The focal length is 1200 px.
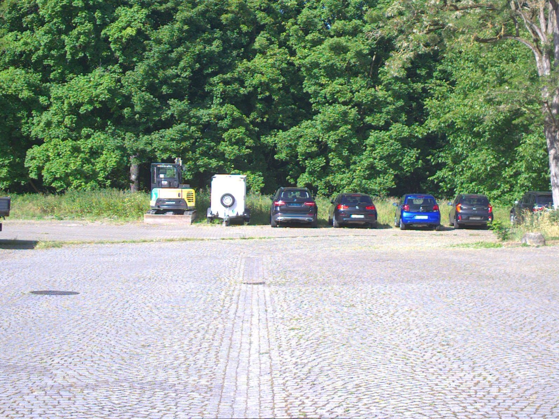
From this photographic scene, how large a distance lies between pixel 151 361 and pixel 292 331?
2955 millimetres

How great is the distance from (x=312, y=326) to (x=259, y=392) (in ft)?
15.4

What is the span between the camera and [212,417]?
8.33 m

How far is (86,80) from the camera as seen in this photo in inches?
2383

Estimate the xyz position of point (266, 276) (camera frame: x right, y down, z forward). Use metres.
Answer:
(-0.27, 1.32, 23.95)

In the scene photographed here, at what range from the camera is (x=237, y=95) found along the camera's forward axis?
61671 millimetres

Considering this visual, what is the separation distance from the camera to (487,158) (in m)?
58.4

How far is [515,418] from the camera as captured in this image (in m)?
7.97

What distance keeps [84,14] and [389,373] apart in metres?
52.5

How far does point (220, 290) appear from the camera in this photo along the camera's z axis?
19.6 m

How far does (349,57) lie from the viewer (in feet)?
199

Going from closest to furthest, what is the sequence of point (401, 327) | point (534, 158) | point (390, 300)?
point (401, 327)
point (390, 300)
point (534, 158)

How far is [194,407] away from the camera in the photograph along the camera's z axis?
28.6ft

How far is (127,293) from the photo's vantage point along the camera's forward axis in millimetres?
17900

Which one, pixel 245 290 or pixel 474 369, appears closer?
pixel 474 369

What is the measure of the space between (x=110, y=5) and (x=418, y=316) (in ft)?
156

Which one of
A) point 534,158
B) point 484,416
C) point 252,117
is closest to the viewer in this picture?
point 484,416

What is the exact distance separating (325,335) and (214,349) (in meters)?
1.55

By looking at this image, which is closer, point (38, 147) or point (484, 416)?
point (484, 416)

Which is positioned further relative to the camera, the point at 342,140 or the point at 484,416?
the point at 342,140

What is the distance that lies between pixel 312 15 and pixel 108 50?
441 inches

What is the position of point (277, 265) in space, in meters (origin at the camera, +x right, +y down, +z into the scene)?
(-0.05, 1.26, 27.15)

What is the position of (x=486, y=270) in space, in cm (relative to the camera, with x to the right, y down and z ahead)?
(402, 118, 2329)
